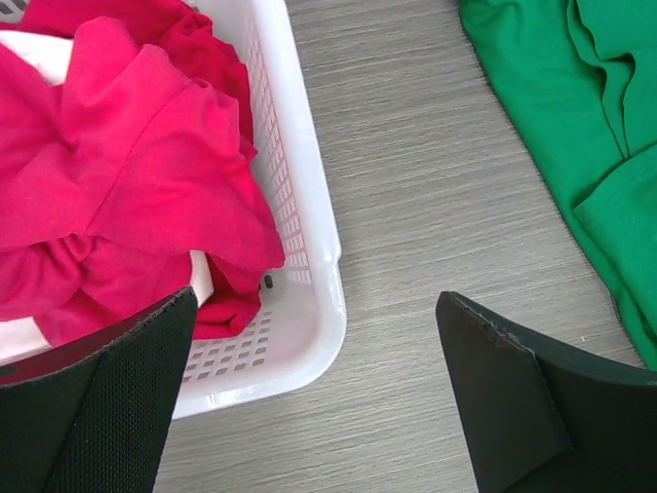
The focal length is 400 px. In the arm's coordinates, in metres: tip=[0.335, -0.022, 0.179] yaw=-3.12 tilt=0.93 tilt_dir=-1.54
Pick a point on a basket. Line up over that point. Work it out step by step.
Basket: at (291, 344)
Where the gripper would land: (321, 290)
Error right in the picture: about -0.018 m
Error up in the picture: about -0.031 m
Picture right, in the arm's axes = (cos(yaw), sin(yaw)) = (cos(-3.12), sin(-3.12)) = (-1.000, -0.022)
Picture up, in the arm's axes = (-sin(yaw), cos(yaw)) = (0.022, -1.000)
Move = error right * picture right + error up * picture up = -0.018 * (-1.000, -0.022) + (-0.031) * (0.022, -1.000) = (0.017, 0.031) m
Target = tip + move = (0.335, -0.022) + (0.017, 0.031) = (0.352, 0.009) m
Length of the move = sqrt(0.017^2 + 0.031^2) = 0.035 m
Lined up already (within 0.02 m)? 0.035 >= 0.02, so no
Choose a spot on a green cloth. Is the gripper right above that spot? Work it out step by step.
Green cloth: at (569, 64)
Where the gripper would land: (321, 290)
Error right in the picture: about 0.191 m
Error up in the picture: about 0.170 m
Picture right, in the arm's axes = (cos(yaw), sin(yaw)) = (cos(-3.12), sin(-3.12)) = (-1.000, -0.022)
Picture up, in the arm's axes = (-sin(yaw), cos(yaw)) = (0.022, -1.000)
Move = error right * picture right + error up * picture up = 0.191 * (-1.000, -0.022) + 0.170 * (0.022, -1.000) = (-0.187, -0.174) m
Target = tip + move = (0.335, -0.022) + (-0.187, -0.174) = (0.148, -0.196) m
Length of the move = sqrt((-0.187)^2 + (-0.174)^2) = 0.255 m
Lined up (within 0.02 m)? 0.255 >= 0.02, so no
